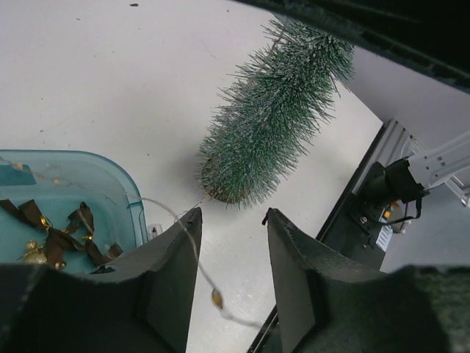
Relative to the gripper, how far over to the left or right is the gold ball seen at (x=40, y=257)? Reply in plain English.
That's 23.0 cm left.
From the wrist camera, does the tree show up left or right of the gripper? Reply in plain English.
Right for the tree.
How far is the tree beyond where the jaws currently end, along the gripper axis? Reply in plain English.
Estimated 17.3 cm.
What is the forward (approach-axis) distance from the jaw tips to the gold ball seen at (x=40, y=257)? Reply in plain English.
6.1 cm along the approach axis.
